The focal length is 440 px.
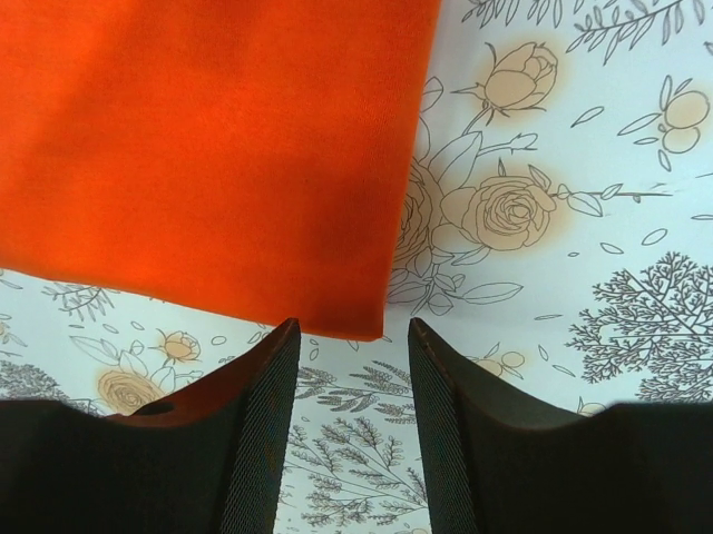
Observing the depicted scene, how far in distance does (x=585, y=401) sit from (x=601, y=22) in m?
0.134

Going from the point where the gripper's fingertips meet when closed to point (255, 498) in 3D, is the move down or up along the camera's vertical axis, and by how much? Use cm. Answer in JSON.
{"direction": "down", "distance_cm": 2.5}

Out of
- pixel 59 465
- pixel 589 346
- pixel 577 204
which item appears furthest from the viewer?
pixel 589 346

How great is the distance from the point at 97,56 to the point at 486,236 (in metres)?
0.130

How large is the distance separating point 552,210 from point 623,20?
5.2cm

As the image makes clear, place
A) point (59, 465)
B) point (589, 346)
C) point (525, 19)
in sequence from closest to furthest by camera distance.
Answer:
point (59, 465) < point (525, 19) < point (589, 346)

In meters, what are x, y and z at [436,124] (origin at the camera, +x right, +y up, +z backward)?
(0.023, 0.044, -0.128)

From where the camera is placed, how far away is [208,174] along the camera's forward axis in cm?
14.0

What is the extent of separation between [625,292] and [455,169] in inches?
2.81

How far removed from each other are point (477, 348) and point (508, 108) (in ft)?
0.291

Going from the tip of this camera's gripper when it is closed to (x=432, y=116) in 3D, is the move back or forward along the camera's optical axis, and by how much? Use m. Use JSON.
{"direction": "back", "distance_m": 0.022}

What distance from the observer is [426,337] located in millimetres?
122

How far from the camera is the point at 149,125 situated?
0.135m

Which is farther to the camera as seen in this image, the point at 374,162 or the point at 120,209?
the point at 120,209

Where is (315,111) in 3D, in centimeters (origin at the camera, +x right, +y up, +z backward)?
(-1.2, 4.6, -12.5)

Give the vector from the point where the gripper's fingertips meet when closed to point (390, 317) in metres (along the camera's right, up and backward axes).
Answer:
(0.014, 0.002, -0.019)

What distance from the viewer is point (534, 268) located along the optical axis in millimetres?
147

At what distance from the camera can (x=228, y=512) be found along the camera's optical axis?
0.070 m

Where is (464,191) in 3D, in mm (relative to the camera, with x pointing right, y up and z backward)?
(34, 25, -137)

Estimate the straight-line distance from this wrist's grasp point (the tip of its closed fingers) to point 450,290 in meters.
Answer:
0.038

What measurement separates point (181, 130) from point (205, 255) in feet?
0.141

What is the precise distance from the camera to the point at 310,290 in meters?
0.153

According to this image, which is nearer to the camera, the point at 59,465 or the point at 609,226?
the point at 59,465

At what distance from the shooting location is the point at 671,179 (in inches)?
4.89

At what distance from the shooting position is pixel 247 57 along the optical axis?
0.120 metres

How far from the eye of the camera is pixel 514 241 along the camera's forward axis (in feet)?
0.469

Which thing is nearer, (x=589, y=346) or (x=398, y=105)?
(x=398, y=105)
